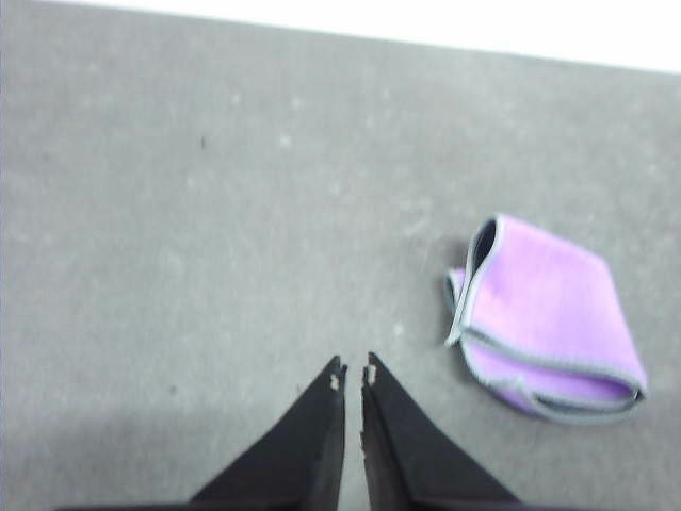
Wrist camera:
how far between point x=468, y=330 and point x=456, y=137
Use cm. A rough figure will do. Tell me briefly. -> Straight line: 29 cm.
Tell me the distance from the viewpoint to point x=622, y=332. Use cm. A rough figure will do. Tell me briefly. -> It's roughly 34 cm from the lens.
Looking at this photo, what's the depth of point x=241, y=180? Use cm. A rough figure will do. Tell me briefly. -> Approximately 43 cm.
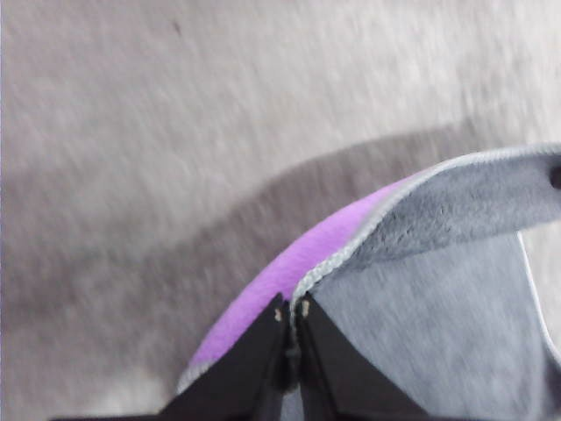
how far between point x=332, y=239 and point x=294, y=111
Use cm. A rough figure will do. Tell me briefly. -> Straight line: 6 cm.
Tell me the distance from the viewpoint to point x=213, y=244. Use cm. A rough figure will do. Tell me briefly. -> It's roughly 14 cm from the lens.
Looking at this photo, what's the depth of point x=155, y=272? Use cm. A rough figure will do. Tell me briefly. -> Approximately 13 cm.
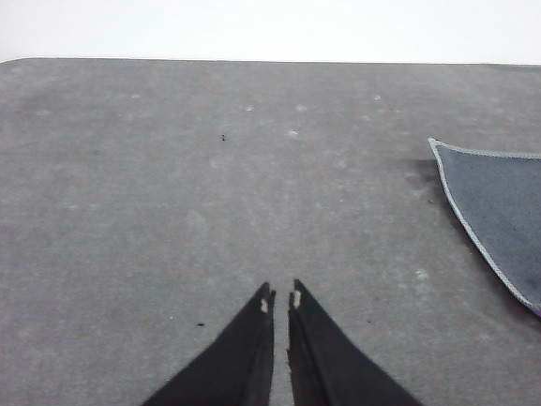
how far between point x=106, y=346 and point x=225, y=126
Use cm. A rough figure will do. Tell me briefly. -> Straight line: 30 cm.
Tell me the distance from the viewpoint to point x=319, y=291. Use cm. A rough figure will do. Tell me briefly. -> It's roughly 28 cm from the lens.
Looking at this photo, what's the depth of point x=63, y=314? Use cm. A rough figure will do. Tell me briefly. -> Approximately 26 cm.
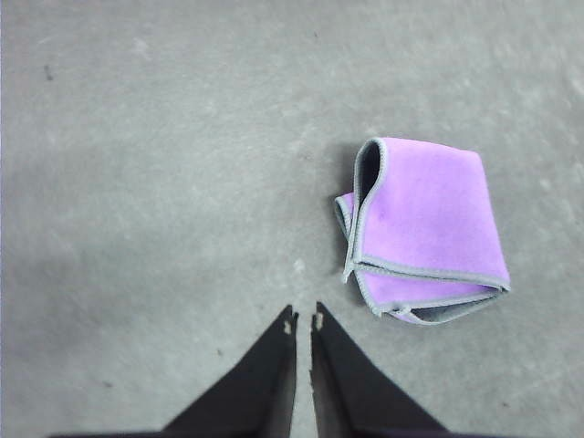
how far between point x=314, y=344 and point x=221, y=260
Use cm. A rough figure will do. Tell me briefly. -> Straight line: 22 cm.
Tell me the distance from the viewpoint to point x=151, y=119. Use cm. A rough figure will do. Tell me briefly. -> It's roughly 35 cm from the lens.
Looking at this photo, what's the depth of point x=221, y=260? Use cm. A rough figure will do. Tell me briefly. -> Approximately 32 cm.
